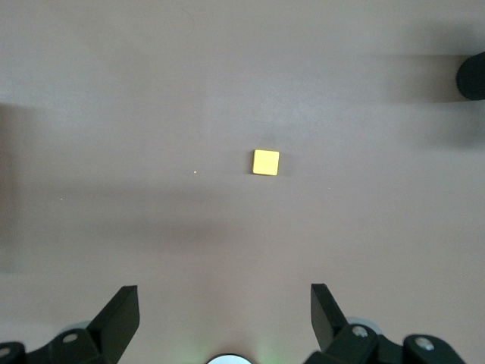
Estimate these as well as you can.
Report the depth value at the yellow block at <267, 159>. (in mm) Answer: Maybe 615 mm.
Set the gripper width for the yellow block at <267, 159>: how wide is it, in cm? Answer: My estimate is 5.1 cm.
